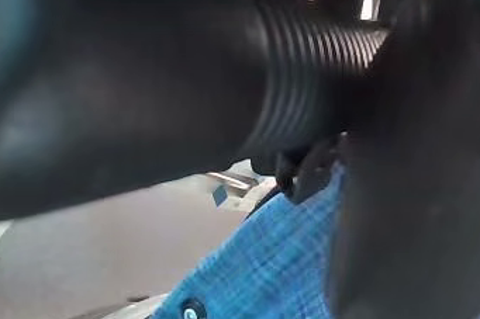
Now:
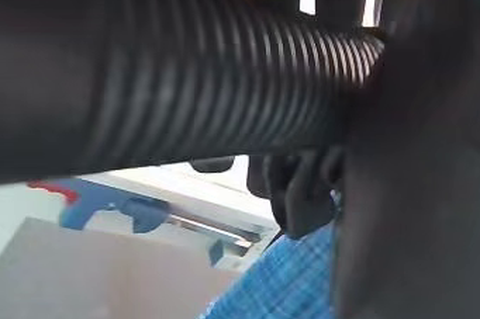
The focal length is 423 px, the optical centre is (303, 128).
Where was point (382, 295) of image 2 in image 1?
on the gripper
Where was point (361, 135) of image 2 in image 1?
on the gripper
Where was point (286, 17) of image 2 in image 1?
on the gripper
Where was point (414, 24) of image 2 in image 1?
on the gripper
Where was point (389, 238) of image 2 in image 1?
on the gripper
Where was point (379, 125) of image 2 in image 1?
on the gripper
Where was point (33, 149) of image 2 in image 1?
on the gripper
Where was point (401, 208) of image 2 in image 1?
on the gripper
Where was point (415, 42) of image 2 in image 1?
on the gripper
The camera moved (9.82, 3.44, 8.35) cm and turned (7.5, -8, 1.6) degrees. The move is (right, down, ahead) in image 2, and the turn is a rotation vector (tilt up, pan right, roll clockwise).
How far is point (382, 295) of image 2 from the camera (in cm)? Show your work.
In image 1: it moves with the camera, so can't triangulate
Depth by eye ≈ 7.4 cm
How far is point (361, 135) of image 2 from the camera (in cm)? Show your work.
In image 1: it moves with the camera, so can't triangulate
Depth by eye ≈ 6.9 cm
